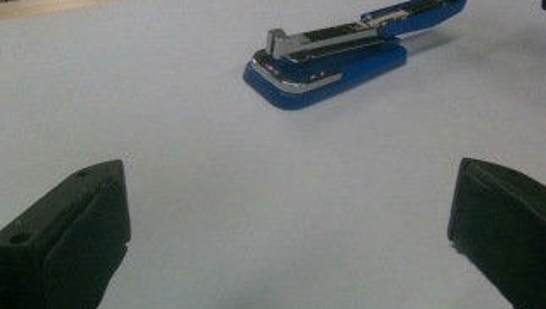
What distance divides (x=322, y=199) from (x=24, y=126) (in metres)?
0.18

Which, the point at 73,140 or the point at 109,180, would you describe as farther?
the point at 73,140

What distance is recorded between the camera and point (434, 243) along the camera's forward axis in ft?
0.60

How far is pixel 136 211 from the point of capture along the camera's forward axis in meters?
0.17

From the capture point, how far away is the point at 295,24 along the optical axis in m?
0.35

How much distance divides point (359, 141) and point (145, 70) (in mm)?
160

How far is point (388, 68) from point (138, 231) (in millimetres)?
224

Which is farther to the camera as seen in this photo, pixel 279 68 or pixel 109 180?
pixel 279 68

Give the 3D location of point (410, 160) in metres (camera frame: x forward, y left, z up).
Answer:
(0.224, -0.081, -0.004)

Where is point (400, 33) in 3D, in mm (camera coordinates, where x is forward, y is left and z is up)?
(302, -102, 98)

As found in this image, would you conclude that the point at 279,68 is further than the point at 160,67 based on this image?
No

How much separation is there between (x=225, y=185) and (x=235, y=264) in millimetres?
45

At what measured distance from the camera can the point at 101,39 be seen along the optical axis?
0.954 feet

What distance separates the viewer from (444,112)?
10.40 inches

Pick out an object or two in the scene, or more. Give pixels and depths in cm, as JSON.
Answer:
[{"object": "stapler", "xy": [352, 43], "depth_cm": 27.4}]

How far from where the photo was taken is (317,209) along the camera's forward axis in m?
0.19

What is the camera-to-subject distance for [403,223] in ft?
0.62

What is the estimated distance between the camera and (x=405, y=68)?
0.30m
